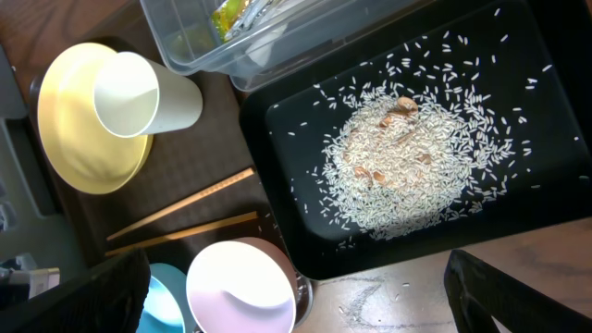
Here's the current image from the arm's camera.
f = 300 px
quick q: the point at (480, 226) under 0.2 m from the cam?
no

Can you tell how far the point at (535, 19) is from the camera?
0.237 m

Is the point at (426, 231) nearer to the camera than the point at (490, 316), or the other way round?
the point at (490, 316)

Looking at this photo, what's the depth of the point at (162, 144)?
0.363 m

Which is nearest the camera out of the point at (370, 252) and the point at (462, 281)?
the point at (462, 281)

